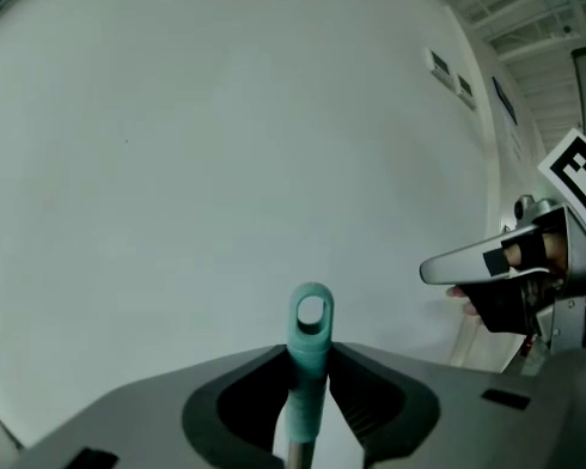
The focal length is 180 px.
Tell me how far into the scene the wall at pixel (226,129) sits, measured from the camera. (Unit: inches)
approx. 7.9 in
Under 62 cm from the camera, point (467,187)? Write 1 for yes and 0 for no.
1
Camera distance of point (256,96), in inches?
approx. 8.2 in
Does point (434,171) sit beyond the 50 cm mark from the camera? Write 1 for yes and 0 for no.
0
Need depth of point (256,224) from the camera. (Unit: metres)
approx. 0.213 m
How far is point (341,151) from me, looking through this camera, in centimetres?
approx. 23.7 cm
